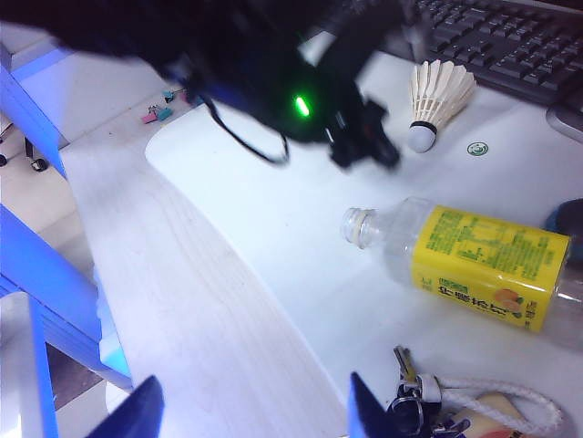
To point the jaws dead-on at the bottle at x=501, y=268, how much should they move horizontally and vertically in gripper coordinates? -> To line the gripper up with the bottle at x=501, y=268 in its own frame, it should move 13.1 cm to the right and 7.7 cm down.
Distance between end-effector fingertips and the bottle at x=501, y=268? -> The bottle at x=501, y=268 sits 20.7 cm from the gripper's fingertips.
